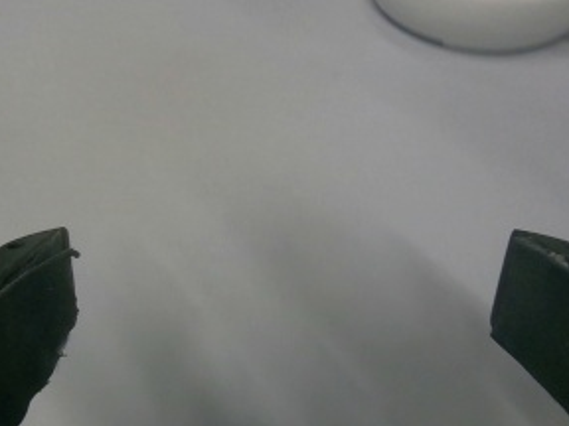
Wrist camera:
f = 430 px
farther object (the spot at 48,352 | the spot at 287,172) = spot at 287,172
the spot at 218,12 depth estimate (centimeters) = 24.5
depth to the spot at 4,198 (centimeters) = 16.5
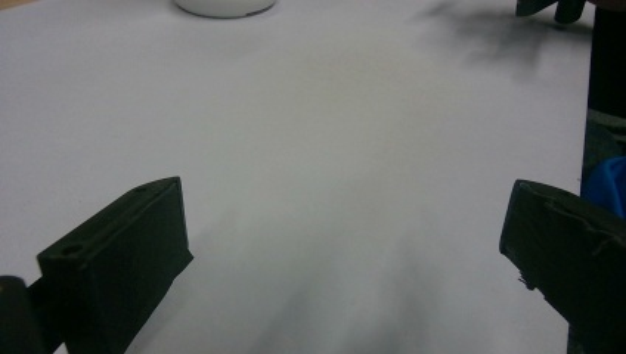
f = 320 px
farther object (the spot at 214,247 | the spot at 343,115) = spot at 343,115
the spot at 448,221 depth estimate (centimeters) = 16.8
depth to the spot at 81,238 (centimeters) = 6.2
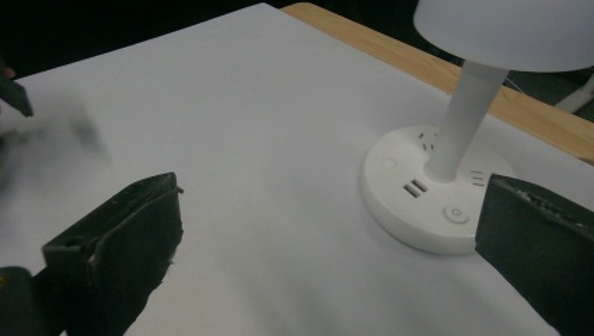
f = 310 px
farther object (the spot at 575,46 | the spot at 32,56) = spot at 32,56
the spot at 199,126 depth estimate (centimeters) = 33.6
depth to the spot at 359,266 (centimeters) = 22.1
